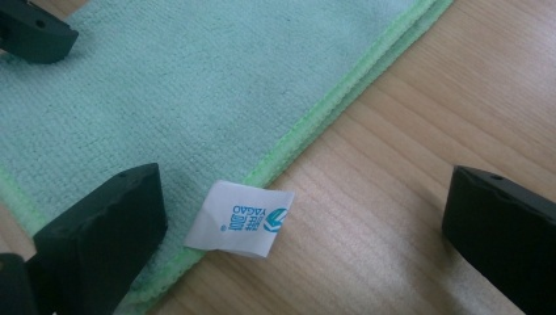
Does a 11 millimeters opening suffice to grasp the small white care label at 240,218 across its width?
Nope.

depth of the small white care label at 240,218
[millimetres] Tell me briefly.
Roughly 84 millimeters from the viewpoint.

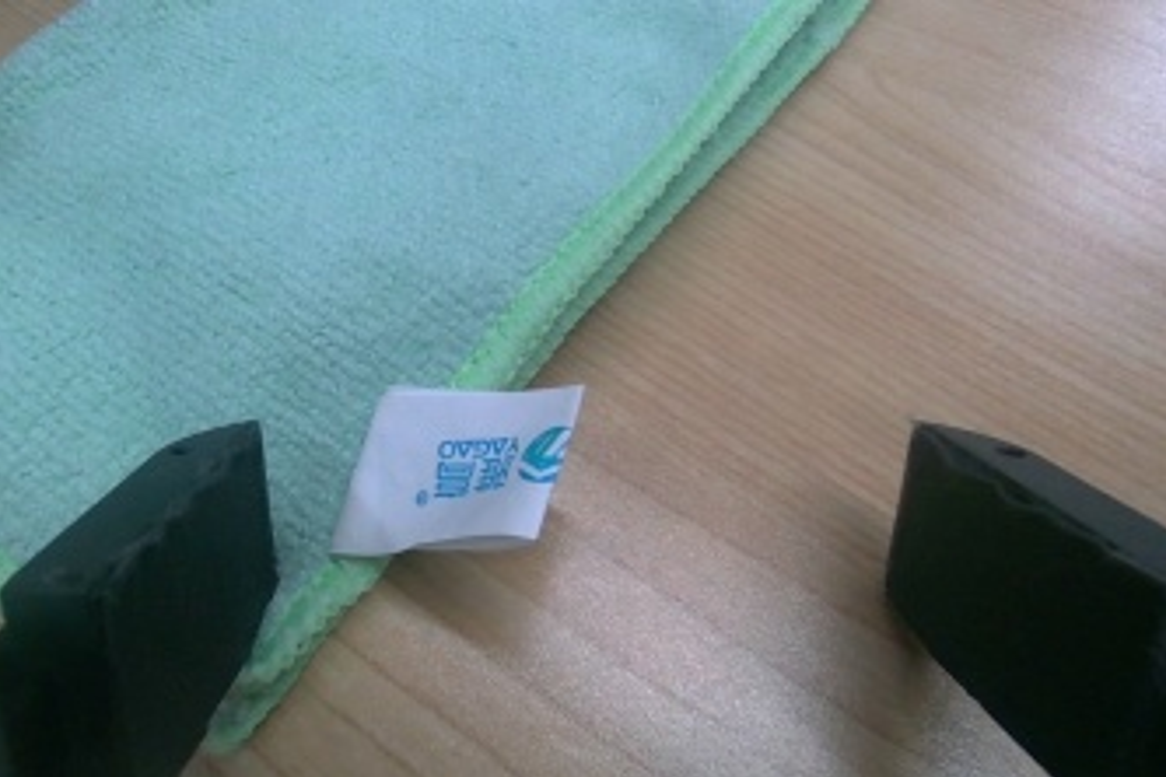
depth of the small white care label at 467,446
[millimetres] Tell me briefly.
Roughly 90 millimeters from the viewpoint.

